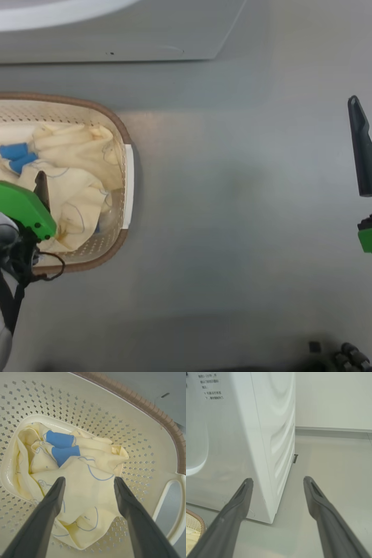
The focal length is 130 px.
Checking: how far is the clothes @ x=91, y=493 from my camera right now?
~0.147 meters

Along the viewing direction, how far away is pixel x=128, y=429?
~0.199 meters

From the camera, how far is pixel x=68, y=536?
~0.161 meters

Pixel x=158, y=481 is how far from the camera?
~0.174 meters

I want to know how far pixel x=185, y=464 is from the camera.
~0.152 meters

